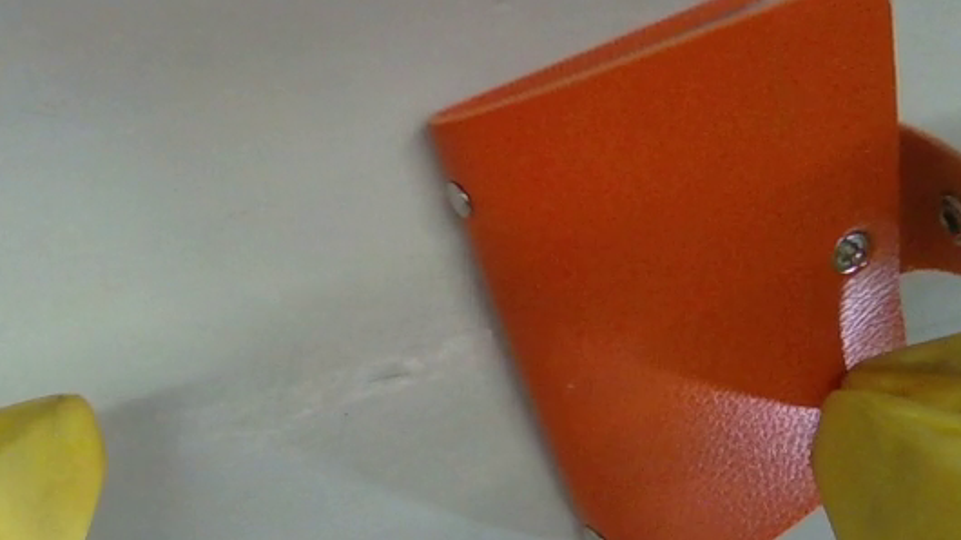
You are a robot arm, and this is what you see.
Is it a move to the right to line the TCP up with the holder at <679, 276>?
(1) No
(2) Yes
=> 2
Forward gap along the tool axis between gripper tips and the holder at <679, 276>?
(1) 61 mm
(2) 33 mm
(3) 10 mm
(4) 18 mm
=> 2
